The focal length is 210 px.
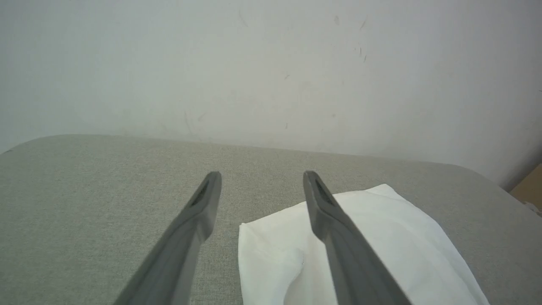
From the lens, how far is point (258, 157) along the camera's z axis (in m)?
0.407

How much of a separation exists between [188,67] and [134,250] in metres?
0.393

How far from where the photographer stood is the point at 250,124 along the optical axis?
1.861 ft

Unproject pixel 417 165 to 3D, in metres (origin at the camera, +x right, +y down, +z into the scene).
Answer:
(0.373, 0.049, 0.522)

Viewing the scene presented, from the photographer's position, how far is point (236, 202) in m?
0.290

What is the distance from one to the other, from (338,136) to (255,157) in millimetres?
313

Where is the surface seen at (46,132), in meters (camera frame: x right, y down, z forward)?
(-0.588, -0.035, 0.522)

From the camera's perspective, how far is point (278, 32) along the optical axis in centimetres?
45.3

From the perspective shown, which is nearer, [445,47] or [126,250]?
[126,250]

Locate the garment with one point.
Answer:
[372,237]

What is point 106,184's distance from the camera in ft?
0.927

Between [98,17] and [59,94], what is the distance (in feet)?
0.721

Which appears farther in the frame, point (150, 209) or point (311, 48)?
point (311, 48)

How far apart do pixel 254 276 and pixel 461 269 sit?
269 mm

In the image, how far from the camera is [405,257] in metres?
0.250

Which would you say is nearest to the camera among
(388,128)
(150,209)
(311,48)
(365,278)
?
(365,278)

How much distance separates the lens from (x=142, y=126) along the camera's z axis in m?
0.541

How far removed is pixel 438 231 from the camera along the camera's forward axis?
0.300 metres
